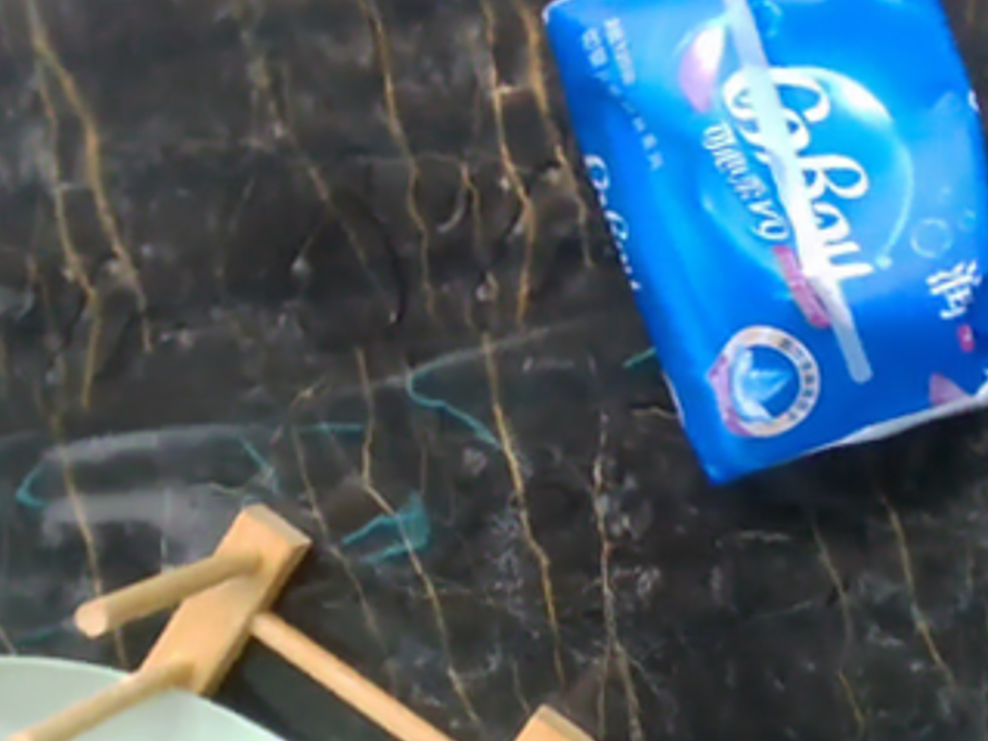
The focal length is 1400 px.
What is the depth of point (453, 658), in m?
0.450
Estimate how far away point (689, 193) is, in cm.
37.5
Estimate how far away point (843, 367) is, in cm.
37.2
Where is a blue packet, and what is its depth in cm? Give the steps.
Location: (763, 79)
Endpoints: (612, 232), (979, 128)
Apparent size = √((979 - 612)² + (232 - 128)²) = 381 px
Real size ≈ 10.2 cm
Depth = focal length × real size / apparent size = 1400 × 10.2 / 381 = 37.5 cm
